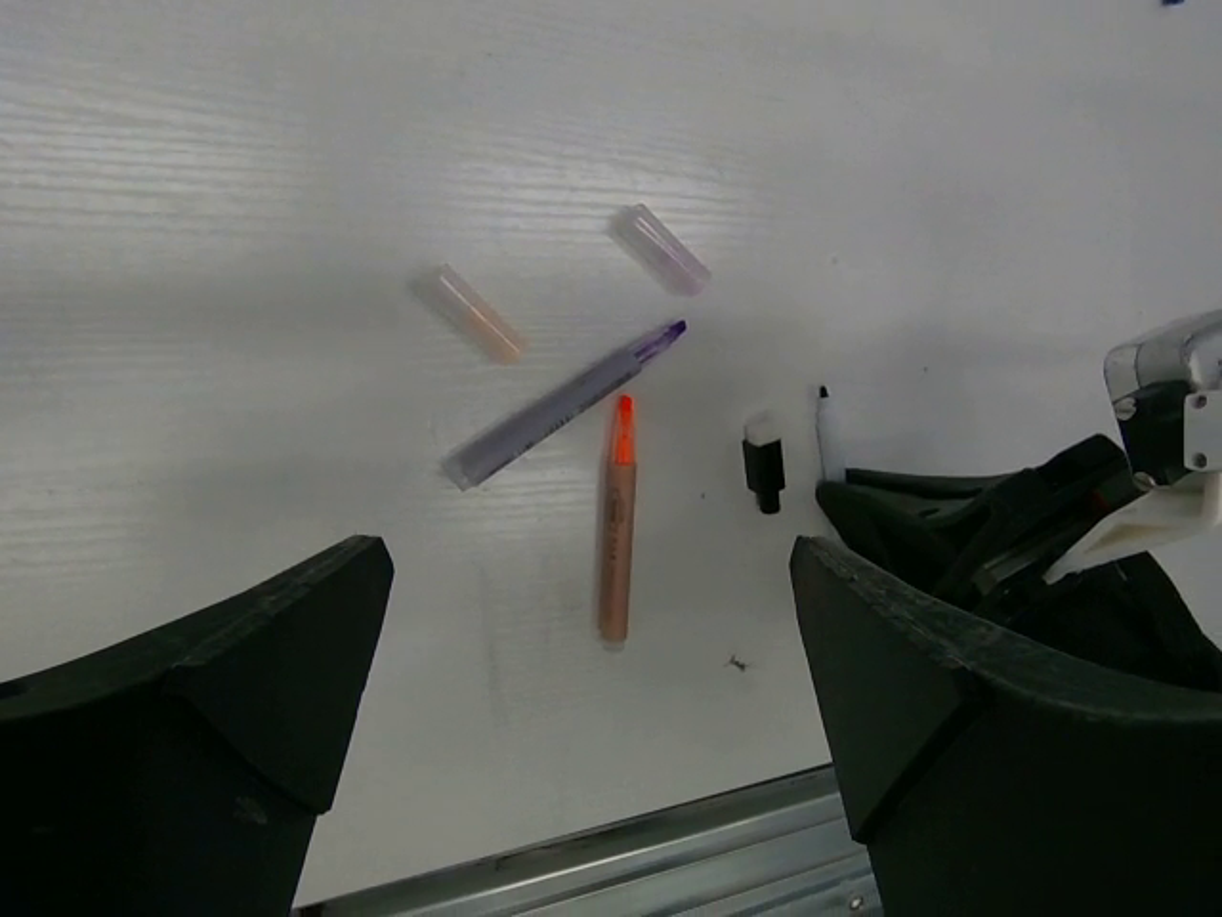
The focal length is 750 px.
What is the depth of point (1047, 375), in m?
0.385
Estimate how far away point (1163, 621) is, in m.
0.230
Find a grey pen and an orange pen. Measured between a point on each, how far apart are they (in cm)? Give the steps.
Grey pen: pixel (472, 463), depth: about 27.2 cm
Orange pen: pixel (621, 463), depth: about 29.1 cm
Difference across the image: about 5.4 cm
Depth difference = 29.1 - 27.2 = 1.9 cm
Distance = sqrt(difference across the image^2 + depth difference^2) = sqrt(5.4^2 + 1.9^2) = 5.7 cm
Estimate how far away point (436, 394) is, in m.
0.260
